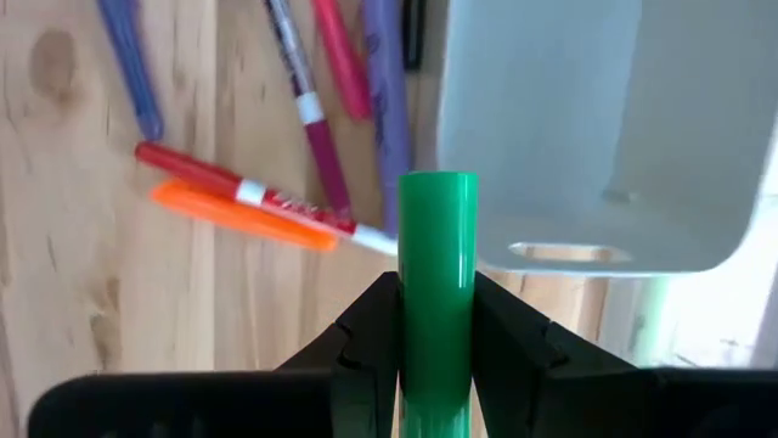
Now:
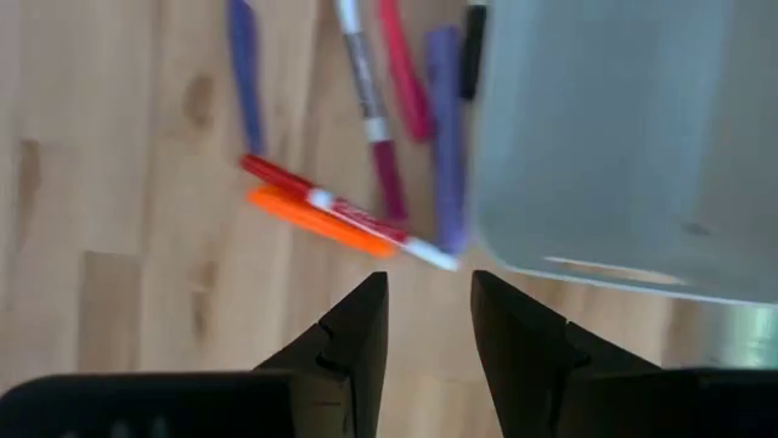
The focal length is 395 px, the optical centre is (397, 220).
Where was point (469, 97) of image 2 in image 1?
[416, 67]
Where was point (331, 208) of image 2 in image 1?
[263, 203]
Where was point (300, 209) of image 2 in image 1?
[223, 206]
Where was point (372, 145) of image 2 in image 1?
[305, 128]
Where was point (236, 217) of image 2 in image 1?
[136, 219]
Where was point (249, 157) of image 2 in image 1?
[147, 146]
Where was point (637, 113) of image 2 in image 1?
[572, 89]
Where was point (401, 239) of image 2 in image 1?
[348, 230]
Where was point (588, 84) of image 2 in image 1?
[530, 58]
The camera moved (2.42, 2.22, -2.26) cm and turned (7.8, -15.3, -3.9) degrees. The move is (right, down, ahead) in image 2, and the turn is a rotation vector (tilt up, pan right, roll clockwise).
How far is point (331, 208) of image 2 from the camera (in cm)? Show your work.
Match in image 1: (263, 203)
Lens distortion: small
With the camera's turn undone = (263, 203) rotated by (-7.8, 15.3, 3.9) degrees = (373, 252)
Parallax in y = 252 - 208 = 44 px
Pixels from centre = 252 - 220 = 32 px
Depth = (focal length * move down - pixels from centre * move ahead) / parallax = (395 * 2.22 - 32 * (-2.26)) / 44 = (876.9 - (-72.32)) / 44 = 949.22 / 44 = 21.6 cm
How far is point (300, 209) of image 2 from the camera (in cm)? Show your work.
Match in image 1: (223, 206)
Lens distortion: small
With the camera's turn undone = (223, 206) rotated by (-7.8, 15.3, 3.9) degrees = (337, 252)
Parallax in y = 252 - 209 = 43 px
Pixels from centre = 252 - 220 = 32 px
Depth = (focal length * move down - pixels from centre * move ahead) / parallax = (395 * 2.22 - 32 * (-2.26)) / 43 = (876.9 - (-72.32)) / 43 = 949.22 / 43 = 22.1 cm
